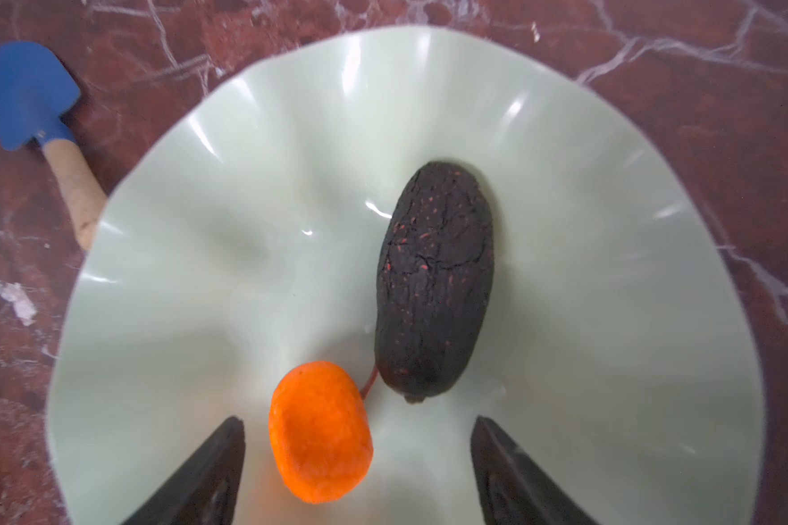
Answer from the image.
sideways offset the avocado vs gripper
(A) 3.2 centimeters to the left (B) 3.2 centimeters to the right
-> (B)
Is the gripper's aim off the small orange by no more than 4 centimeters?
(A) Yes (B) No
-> (A)
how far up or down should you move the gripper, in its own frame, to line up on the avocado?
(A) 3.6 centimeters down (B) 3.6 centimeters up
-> (B)
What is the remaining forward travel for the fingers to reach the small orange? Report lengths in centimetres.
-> 1.4 centimeters
